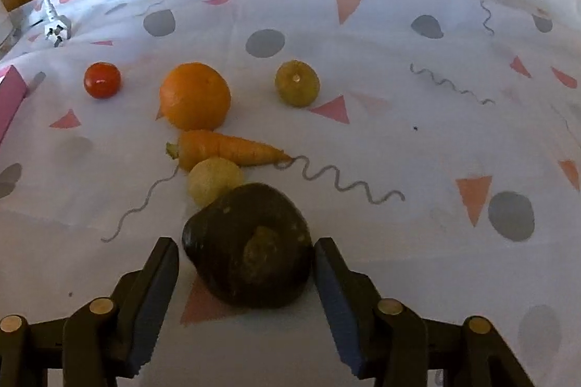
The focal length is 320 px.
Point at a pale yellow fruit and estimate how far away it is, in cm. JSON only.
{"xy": [212, 181], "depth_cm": 13.7}
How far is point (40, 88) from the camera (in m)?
0.241
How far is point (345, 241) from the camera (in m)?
0.129
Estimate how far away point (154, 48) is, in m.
0.251
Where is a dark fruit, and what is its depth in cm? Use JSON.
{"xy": [252, 258], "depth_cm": 10.4}
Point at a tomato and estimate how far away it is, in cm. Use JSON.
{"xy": [102, 80], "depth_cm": 20.7}
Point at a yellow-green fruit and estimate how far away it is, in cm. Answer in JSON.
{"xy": [296, 82], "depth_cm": 17.6}
